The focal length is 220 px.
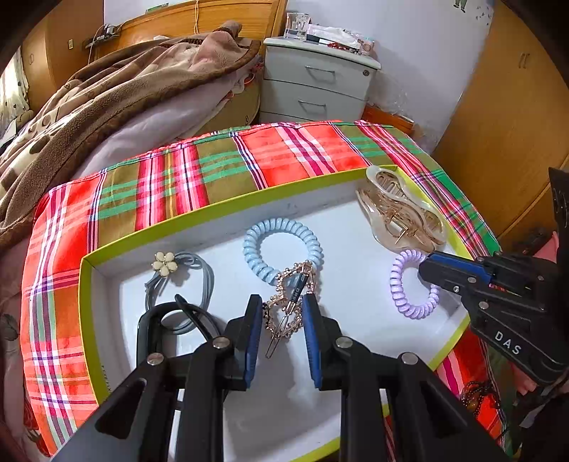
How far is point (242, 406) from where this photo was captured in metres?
0.098

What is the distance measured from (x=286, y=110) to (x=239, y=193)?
715 mm

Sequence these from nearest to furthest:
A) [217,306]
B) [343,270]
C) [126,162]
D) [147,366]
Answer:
[147,366] < [217,306] < [343,270] < [126,162]

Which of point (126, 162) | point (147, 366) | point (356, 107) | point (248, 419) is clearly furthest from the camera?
point (356, 107)

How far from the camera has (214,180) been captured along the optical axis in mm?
181

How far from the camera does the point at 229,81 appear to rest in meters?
0.475

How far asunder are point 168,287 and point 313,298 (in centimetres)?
9.3

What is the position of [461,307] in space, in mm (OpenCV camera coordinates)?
(160, 56, 139)

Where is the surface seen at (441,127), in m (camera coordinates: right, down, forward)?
(0.960, -0.700, 0.907)

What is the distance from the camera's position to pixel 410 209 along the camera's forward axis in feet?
0.488

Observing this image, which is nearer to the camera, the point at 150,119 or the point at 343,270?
the point at 343,270

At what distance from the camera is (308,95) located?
0.649 metres

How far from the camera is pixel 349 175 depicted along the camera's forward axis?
6.65 inches

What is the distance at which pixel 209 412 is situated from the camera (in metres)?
0.044

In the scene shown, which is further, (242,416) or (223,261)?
(223,261)

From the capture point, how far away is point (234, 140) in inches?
8.67

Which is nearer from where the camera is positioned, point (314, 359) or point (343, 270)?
point (314, 359)

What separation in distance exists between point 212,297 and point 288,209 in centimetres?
8.5

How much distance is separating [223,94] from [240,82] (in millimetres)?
177

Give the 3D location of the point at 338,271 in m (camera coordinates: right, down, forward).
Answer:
(0.041, 0.019, 0.151)

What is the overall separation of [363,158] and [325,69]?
587 millimetres

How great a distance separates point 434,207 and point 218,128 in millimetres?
585

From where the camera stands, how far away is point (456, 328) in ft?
0.359
